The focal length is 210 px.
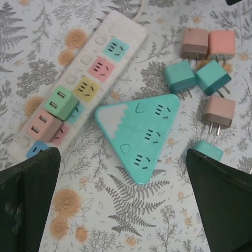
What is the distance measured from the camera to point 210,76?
0.336 meters

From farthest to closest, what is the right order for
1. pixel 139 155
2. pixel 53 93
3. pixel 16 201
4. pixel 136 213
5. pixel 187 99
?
pixel 187 99
pixel 136 213
pixel 139 155
pixel 53 93
pixel 16 201

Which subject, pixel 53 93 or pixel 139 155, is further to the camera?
pixel 139 155

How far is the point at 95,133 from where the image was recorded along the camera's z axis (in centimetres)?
35.4

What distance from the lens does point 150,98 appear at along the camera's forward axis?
321mm

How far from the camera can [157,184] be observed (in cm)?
34.0

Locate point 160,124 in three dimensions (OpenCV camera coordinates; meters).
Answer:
(0.053, -0.002, 0.321)

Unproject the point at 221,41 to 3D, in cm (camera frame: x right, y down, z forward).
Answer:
(15.9, -14.0, 34.4)

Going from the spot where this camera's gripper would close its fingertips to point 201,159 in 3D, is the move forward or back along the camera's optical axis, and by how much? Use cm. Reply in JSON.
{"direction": "back", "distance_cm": 3.1}

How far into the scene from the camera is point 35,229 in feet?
0.355

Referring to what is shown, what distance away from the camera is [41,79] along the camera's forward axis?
0.369m

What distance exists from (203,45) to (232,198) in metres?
0.318

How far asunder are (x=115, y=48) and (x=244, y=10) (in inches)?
9.94

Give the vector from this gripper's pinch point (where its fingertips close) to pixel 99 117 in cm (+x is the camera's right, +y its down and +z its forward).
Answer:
(-3.7, -3.2, 15.7)

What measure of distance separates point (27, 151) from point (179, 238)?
280mm

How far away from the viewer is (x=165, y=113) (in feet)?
1.060

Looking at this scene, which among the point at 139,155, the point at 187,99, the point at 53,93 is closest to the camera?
the point at 53,93

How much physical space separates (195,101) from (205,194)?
0.269 meters

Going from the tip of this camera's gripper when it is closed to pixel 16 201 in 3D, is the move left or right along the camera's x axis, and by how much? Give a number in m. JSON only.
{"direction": "left", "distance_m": 0.046}

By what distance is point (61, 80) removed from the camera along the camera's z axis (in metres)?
0.337

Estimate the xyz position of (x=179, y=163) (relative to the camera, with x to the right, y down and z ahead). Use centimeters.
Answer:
(8.9, 6.2, 34.4)

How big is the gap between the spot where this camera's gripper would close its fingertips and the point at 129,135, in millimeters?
162

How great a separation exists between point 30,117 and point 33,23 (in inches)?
7.51

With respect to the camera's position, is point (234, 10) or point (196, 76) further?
point (234, 10)

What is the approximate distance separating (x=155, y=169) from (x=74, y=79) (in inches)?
7.90

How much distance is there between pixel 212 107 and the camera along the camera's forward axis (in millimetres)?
329

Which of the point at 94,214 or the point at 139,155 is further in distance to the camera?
the point at 94,214
